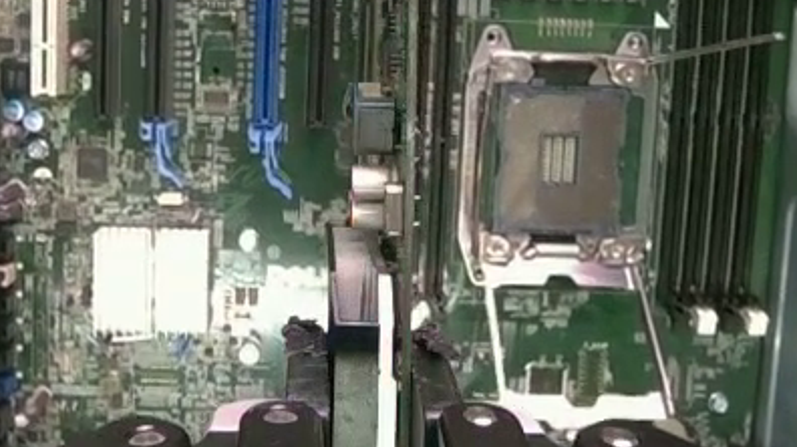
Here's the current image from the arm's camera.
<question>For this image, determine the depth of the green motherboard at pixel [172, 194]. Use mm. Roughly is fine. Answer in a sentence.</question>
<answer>The green motherboard at pixel [172, 194] lies at roughly 309 millimetres from the camera.</answer>
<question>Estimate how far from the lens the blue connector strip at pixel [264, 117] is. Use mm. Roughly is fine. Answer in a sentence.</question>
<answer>Along the camera's viewing axis, the blue connector strip at pixel [264, 117] is 300 millimetres out.</answer>
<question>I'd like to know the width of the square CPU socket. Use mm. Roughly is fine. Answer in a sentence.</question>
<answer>The square CPU socket has a width of 50 millimetres.</answer>
